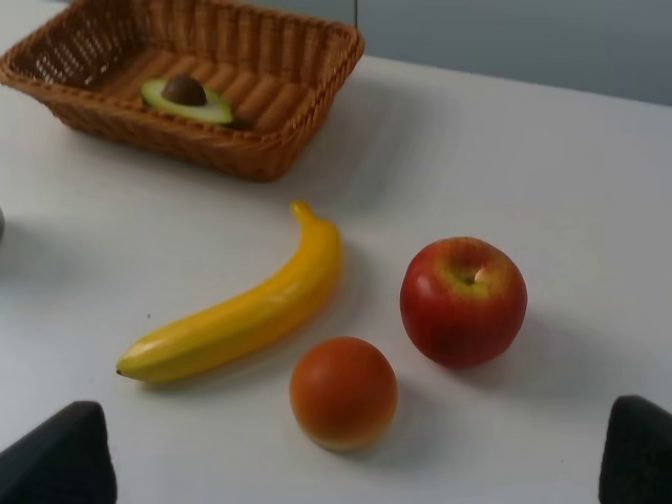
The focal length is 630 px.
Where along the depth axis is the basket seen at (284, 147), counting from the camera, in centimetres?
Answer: 49.8 cm
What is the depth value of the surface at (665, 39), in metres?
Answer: 0.678 m
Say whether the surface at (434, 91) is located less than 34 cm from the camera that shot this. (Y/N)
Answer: N
